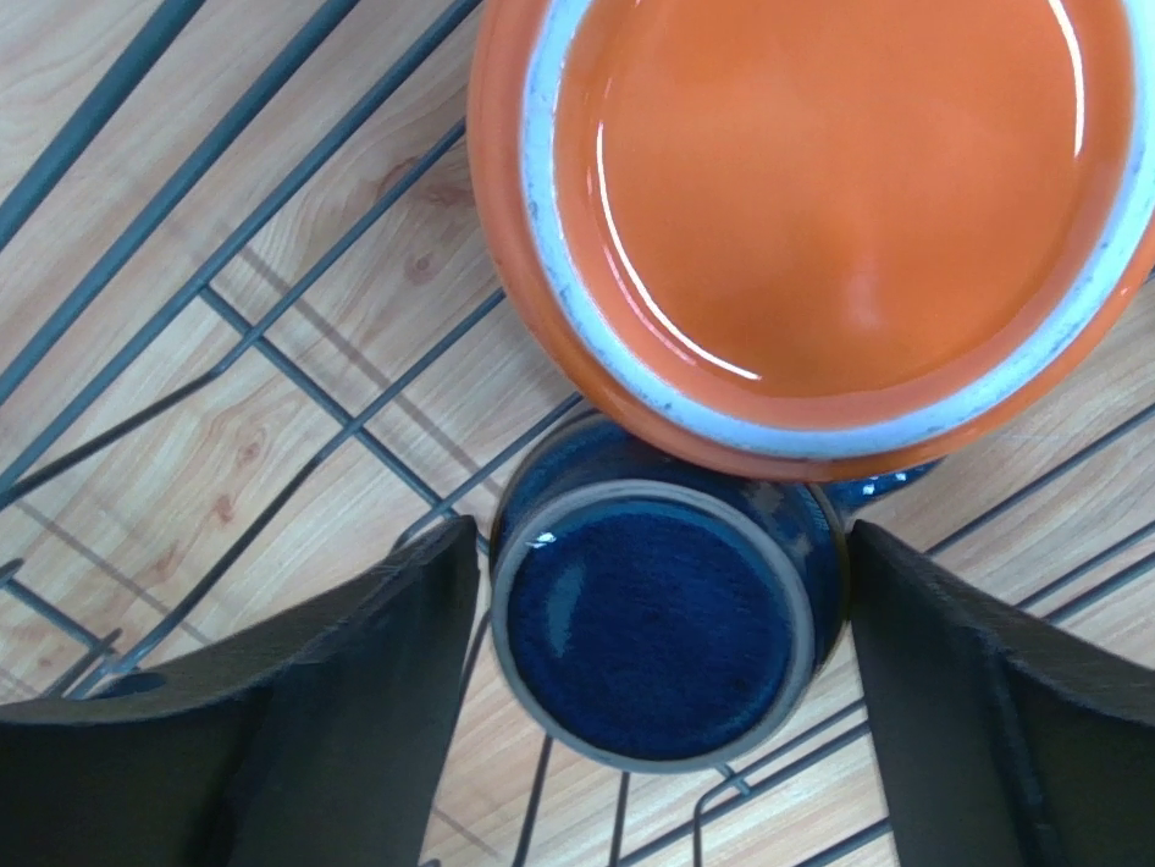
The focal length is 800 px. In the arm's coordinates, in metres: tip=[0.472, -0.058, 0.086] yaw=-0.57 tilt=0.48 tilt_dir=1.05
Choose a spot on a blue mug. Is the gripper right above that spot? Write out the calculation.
Blue mug: at (668, 561)
Where the gripper would land: (661, 543)
Gap right in the picture ≈ 0.002 m
Gap up in the picture ≈ 0.014 m (measured parallel to the ground, though from here the point appears below the landing spot)
Picture right, in the arm's axes = (cos(yaw), sin(yaw)) = (cos(-0.57), sin(-0.57)) = (0.842, -0.540)
Picture up, in the arm's axes = (-sin(yaw), cos(yaw)) = (0.540, 0.842)
Move = gap right · picture right + gap up · picture up = 0.002 · (0.842, -0.540) + 0.014 · (0.540, 0.842) = (0.009, 0.011) m
Goal = tip + move = (0.472, -0.058) + (0.009, 0.011) = (0.481, -0.047) m
Length of the move = √(0.009² + 0.011²) = 0.014 m
Lined up (within 0.02 m)? 0.014 < 0.02, so yes
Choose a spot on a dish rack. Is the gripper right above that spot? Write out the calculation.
Dish rack: at (792, 766)
Where the gripper would land: (661, 543)
Gap right in the picture ≈ 0.044 m
Gap up in the picture ≈ -0.131 m
Picture right, in the arm's axes = (cos(yaw), sin(yaw)) = (cos(-0.57), sin(-0.57)) = (0.842, -0.540)
Picture up, in the arm's axes = (-sin(yaw), cos(yaw)) = (0.540, 0.842)
Move = gap right · picture right + gap up · picture up = 0.044 · (0.842, -0.540) + (-0.131) · (0.540, 0.842) = (-0.034, -0.134) m
Goal = tip + move = (0.472, -0.058) + (-0.034, -0.134) = (0.438, -0.192) m
Length of the move = √((-0.034)² + (-0.134)²) = 0.138 m
Lined up (within 0.02 m)? 0.138 ≥ 0.02, so no
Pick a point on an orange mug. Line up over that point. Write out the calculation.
Orange mug: at (830, 198)
Where the gripper would land: (661, 543)
Gap right in the picture ≈ 0.019 m
Gap up in the picture ≈ 0.067 m
Picture right, in the arm's axes = (cos(yaw), sin(yaw)) = (cos(-0.57), sin(-0.57)) = (0.842, -0.540)
Picture up, in the arm's axes = (-sin(yaw), cos(yaw)) = (0.540, 0.842)
Move = gap right · picture right + gap up · picture up = 0.019 · (0.842, -0.540) + 0.067 · (0.540, 0.842) = (0.052, 0.046) m
Goal = tip + move = (0.472, -0.058) + (0.052, 0.046) = (0.524, -0.012) m
Length of the move = √(0.052² + 0.046²) = 0.069 m
Lined up to begin with (within 0.02 m)? 0.069 ≥ 0.02, so no
